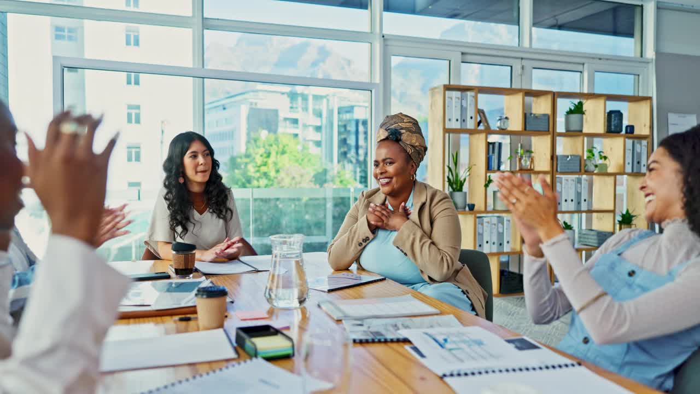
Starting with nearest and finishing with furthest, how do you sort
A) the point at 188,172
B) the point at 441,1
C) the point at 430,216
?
1. the point at 430,216
2. the point at 188,172
3. the point at 441,1

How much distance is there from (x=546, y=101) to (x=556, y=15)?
116cm

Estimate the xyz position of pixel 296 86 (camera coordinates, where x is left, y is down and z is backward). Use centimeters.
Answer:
(48, -99, -472)

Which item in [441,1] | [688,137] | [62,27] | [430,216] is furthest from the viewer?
[441,1]

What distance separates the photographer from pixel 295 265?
1492 millimetres

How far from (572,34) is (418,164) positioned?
4271 millimetres

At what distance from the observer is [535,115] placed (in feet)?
17.1

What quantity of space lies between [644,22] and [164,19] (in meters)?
5.21

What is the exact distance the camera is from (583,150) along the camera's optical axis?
5430 mm

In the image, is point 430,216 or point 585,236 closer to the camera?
point 430,216

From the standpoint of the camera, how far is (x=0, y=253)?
79cm

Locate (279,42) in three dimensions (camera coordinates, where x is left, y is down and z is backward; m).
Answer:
(0.65, -1.42, -4.86)

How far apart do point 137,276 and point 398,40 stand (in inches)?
153

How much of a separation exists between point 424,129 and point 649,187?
398 cm

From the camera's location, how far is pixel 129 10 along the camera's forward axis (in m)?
4.43

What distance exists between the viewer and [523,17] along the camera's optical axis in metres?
5.60

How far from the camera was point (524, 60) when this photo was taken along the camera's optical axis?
560 cm

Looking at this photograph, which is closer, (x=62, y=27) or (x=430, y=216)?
(x=430, y=216)

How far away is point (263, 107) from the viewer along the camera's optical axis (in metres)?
4.64

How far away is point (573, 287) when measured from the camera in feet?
3.81

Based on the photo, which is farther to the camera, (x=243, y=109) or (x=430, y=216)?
(x=243, y=109)

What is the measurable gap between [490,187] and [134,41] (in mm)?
3576

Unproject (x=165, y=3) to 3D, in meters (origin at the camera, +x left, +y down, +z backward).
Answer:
(1.59, -1.67, -4.54)
